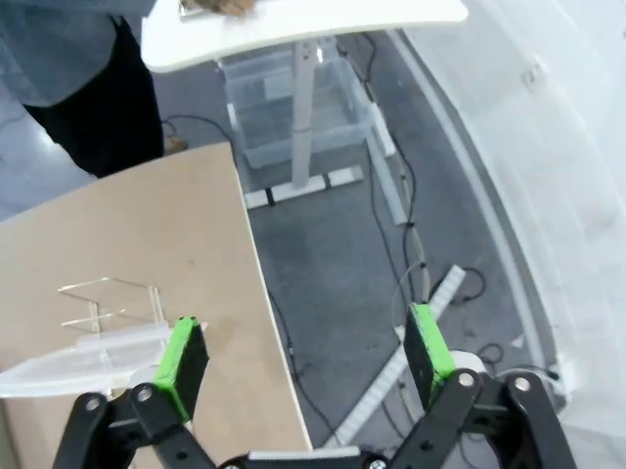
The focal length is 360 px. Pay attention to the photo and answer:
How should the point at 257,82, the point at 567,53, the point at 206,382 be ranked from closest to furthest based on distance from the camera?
the point at 206,382, the point at 567,53, the point at 257,82

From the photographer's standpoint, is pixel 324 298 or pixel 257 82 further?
pixel 257 82

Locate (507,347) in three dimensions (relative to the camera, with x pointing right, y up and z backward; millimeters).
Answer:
(816, -457, -1326)

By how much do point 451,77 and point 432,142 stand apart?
339 millimetres

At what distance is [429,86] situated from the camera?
1667 mm

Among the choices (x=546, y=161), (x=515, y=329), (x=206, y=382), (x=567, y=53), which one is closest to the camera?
(x=206, y=382)

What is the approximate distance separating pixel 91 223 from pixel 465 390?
46.9cm

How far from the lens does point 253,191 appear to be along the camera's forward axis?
60.64 inches

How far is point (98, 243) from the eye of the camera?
395 mm

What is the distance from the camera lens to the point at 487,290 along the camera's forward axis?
140.7 centimetres

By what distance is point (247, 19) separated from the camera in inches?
21.12

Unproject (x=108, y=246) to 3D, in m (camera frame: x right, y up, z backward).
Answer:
(-0.263, -0.007, -0.395)

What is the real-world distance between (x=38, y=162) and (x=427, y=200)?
1989mm

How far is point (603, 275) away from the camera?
0.894 meters

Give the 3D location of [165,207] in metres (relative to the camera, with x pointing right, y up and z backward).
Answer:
(-0.189, 0.042, -0.417)

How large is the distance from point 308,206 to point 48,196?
4.205 ft

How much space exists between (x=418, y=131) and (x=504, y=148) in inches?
19.15

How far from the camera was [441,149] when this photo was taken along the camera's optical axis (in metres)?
1.636

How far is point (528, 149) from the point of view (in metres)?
1.150

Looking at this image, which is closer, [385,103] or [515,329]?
[515,329]

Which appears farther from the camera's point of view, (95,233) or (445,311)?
(445,311)

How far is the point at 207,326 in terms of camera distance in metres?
0.375

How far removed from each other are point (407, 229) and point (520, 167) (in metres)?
0.559
